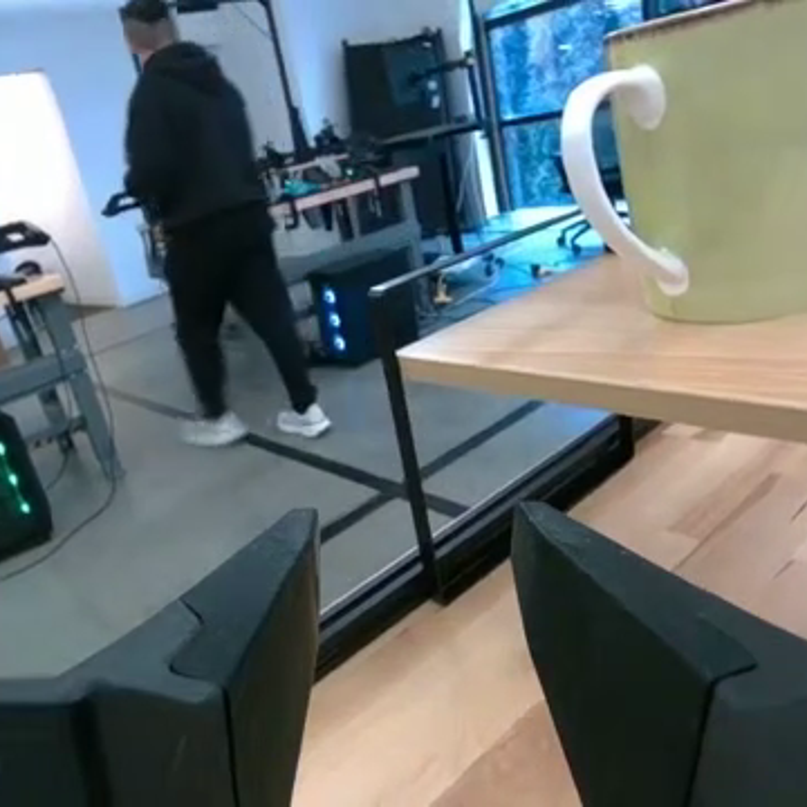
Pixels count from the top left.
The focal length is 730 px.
[INFO] fingertips to the mug located at x=734, y=79 along approach axis (mm): 187
[INFO] gap fingertips the handle located at x=635, y=86 (mm): 239
[INFO] the mug located at x=734, y=79 left or right of hand: right
[INFO] wrist cam up-down from the tool axis to the mug located at x=734, y=79 (mm; count down as positive): -79
